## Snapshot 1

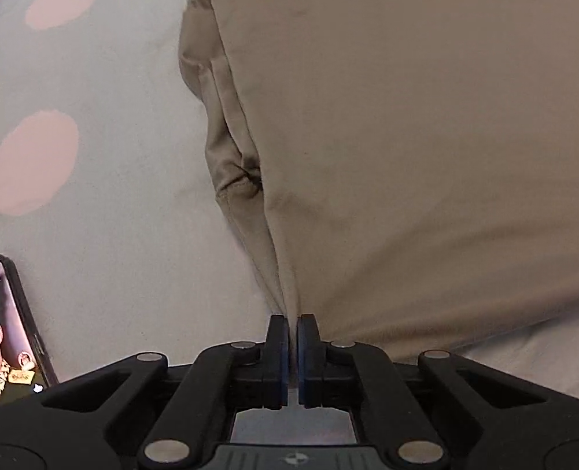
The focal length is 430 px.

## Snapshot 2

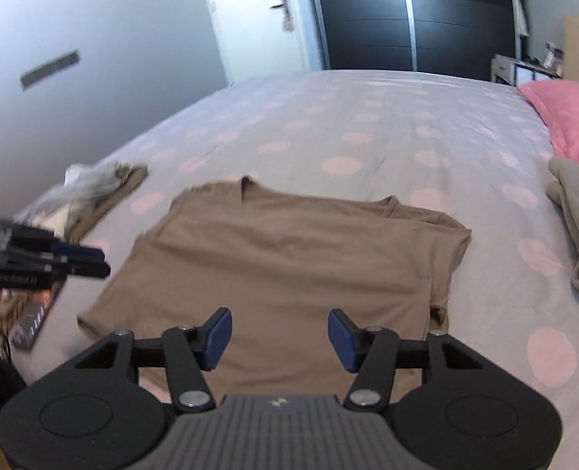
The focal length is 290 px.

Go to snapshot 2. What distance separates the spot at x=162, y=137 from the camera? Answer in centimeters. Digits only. 83.1
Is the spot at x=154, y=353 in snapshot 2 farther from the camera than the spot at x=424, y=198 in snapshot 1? no
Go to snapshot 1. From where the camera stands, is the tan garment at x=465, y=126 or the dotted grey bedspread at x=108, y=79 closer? tan garment
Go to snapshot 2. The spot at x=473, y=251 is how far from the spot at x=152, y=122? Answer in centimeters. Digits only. 219.6
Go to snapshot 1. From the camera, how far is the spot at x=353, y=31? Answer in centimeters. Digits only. 23.1
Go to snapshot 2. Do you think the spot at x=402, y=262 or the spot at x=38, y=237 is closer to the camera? spot at x=38, y=237
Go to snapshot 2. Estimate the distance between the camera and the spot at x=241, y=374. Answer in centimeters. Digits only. 23.2
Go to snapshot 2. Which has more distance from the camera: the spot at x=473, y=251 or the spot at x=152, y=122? spot at x=152, y=122
